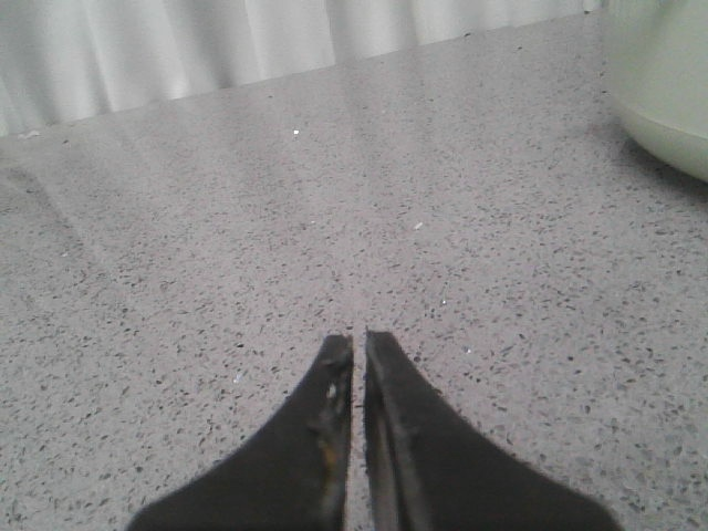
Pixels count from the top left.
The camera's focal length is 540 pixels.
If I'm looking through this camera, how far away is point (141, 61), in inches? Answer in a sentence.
The scene depth at point (141, 61) is 24.8 inches.
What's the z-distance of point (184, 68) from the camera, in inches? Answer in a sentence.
From the lens, point (184, 68) is about 24.9 inches away.
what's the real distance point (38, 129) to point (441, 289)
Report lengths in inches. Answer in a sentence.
Measured point to point, point (38, 129) and point (441, 289) are 24.0 inches apart.
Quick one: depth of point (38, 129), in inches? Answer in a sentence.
The distance between the lens and point (38, 129) is 25.7 inches.
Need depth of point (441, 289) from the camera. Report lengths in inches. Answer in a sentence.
Point (441, 289) is at a depth of 9.1 inches.
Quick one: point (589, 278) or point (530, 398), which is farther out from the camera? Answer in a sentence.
Of the pair point (530, 398) and point (589, 278), the one farther out is point (589, 278).
